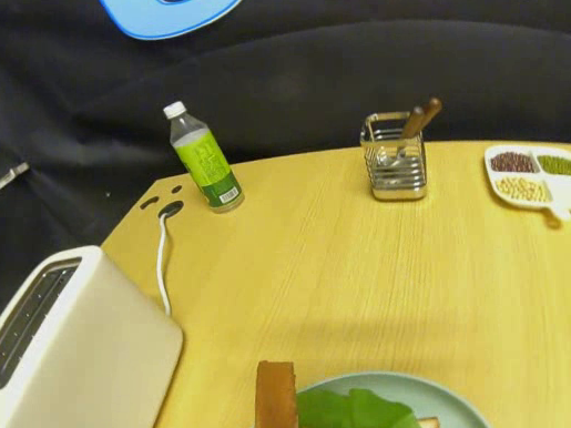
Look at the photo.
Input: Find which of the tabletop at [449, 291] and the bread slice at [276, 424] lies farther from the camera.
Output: the tabletop
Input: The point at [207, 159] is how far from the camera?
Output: 21.4 inches
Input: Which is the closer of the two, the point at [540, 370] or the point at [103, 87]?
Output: the point at [540, 370]
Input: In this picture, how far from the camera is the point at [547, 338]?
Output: 9.3 inches
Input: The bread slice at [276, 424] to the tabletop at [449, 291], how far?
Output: 10.6 inches
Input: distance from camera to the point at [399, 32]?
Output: 19.7 inches
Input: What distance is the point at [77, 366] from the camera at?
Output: 8.5 inches
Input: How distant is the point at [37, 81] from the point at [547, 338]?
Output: 42.9 inches
